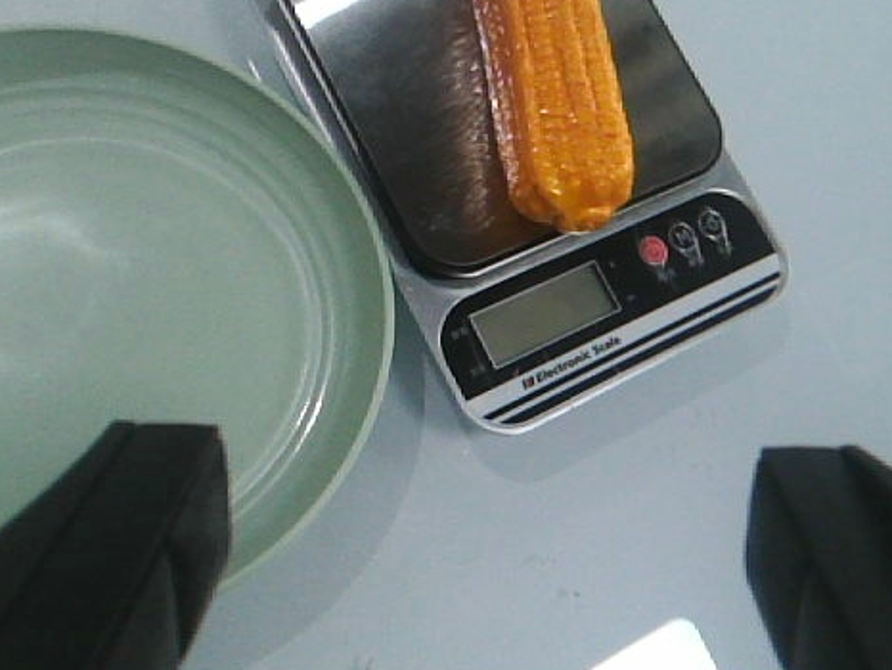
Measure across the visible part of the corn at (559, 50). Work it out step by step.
Real span: about 4.2 cm
Endpoints: (484, 65), (606, 41)
Apparent span = sqrt((606 - 484)^2 + (65 - 41)^2) = 124 px
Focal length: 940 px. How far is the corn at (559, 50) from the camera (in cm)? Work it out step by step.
Distance from the camera = focal length * real span / apparent span = 940 * 4.2 / 124 = 31.8 cm
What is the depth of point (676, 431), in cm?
35.8
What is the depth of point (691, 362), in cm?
37.0
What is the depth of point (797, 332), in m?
0.388
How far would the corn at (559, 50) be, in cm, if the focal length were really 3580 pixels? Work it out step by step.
Distance from the camera = focal length * real span / apparent span = 3580 * 4.2 / 124 = 121.3 cm
